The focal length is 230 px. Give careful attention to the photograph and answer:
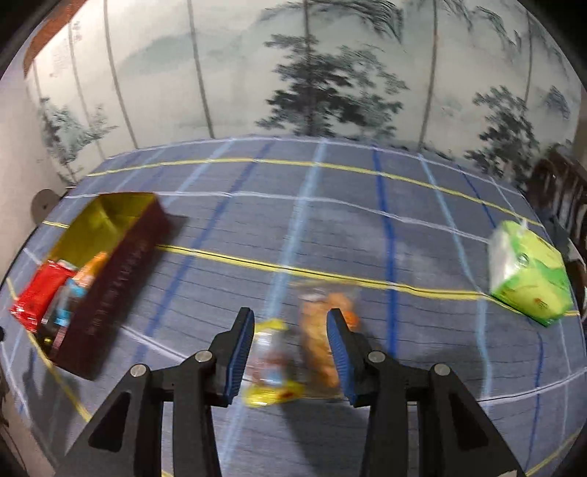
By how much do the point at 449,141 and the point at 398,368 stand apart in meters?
1.07

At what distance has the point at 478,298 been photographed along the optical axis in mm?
161

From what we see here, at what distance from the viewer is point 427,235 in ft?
0.76

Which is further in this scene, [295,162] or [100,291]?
[295,162]

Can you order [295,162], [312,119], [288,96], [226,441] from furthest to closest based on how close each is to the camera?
[312,119], [288,96], [295,162], [226,441]

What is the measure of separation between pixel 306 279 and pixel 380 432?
16.6cm

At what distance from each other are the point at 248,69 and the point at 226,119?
0.27 m

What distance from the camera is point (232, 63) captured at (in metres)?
0.65

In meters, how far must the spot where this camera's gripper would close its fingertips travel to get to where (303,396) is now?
0.07

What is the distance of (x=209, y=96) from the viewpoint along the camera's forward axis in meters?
0.78

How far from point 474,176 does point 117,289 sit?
63.8 cm

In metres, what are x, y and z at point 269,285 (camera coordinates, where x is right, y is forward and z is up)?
(-0.018, 0.202, -0.028)

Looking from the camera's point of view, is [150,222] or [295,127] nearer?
[150,222]

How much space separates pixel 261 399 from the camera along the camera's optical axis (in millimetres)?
133

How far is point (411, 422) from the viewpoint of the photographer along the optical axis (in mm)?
113

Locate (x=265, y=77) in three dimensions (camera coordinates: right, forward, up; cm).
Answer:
(-9.3, 67.7, 68.8)

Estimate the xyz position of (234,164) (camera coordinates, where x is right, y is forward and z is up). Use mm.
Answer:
(-96, 367, 158)

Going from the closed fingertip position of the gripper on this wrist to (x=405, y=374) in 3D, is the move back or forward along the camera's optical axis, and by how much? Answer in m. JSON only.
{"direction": "back", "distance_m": 0.063}

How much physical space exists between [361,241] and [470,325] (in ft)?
0.48

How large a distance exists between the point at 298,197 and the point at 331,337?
21.6 centimetres

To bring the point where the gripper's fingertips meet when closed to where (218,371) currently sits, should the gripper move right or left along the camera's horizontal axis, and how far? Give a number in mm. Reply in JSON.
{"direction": "left", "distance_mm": 26}

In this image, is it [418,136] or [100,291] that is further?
[418,136]

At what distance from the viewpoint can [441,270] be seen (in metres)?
0.20

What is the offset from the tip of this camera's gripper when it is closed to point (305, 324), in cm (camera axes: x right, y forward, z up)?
(1.2, 4.2, -2.0)

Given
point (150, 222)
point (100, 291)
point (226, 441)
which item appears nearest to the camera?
point (226, 441)

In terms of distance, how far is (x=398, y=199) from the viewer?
0.28 m

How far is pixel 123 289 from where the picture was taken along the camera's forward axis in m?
0.19
